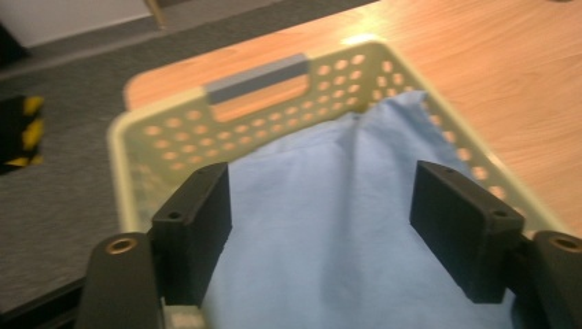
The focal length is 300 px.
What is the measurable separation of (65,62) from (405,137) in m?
1.48

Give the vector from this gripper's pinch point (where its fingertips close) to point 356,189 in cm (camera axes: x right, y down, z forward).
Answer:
(3.6, 1.2, 9.8)

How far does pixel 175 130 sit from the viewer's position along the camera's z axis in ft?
0.71

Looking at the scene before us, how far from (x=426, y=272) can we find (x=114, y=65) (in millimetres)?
1373

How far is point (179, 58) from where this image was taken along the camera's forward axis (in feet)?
3.97

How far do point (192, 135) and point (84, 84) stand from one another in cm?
121.1

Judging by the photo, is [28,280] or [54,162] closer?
[28,280]

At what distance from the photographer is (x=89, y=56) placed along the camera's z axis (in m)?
1.23

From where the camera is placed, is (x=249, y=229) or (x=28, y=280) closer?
(x=249, y=229)

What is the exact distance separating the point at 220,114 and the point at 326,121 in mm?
100

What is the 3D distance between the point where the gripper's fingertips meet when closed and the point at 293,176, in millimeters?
129

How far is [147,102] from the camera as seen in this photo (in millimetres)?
314

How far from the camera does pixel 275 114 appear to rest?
0.25 metres

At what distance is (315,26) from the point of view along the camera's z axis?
36.6cm

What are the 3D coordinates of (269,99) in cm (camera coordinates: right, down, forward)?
(-1.9, -5.9, 27.2)

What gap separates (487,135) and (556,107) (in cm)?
8.4

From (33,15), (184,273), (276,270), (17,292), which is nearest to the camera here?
(184,273)

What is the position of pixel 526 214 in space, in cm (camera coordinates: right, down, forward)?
(12.9, 2.8, 16.1)

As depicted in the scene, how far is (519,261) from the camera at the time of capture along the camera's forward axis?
6.5 centimetres

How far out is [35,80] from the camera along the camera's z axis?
3.835ft

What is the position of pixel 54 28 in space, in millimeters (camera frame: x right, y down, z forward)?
(-936, -540, 1169)

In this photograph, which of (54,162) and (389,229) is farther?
(54,162)

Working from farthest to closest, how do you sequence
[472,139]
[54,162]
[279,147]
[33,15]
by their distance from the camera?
[33,15], [54,162], [279,147], [472,139]

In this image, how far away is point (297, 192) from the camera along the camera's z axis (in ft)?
0.77

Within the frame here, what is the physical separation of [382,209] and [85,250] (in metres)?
0.92

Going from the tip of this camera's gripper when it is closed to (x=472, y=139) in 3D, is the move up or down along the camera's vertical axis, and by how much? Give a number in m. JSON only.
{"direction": "up", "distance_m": 0.022}

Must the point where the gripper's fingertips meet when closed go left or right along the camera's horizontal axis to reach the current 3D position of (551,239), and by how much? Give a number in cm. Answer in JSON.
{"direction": "right", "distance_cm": 4.5}
